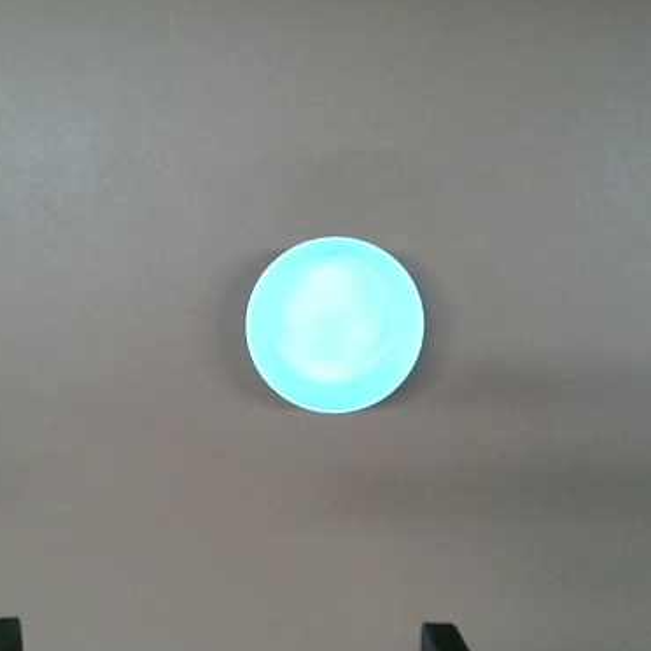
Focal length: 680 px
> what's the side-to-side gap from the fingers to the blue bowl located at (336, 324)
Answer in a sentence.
Centering the tool tip on the blue bowl calls for a sideways translation of 6.1 cm right.
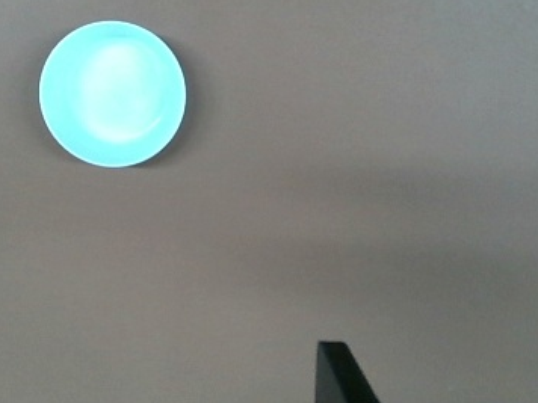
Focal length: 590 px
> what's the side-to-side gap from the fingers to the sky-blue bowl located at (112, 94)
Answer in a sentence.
Centering the tool tip on the sky-blue bowl calls for a sideways translation of 5.2 cm left.
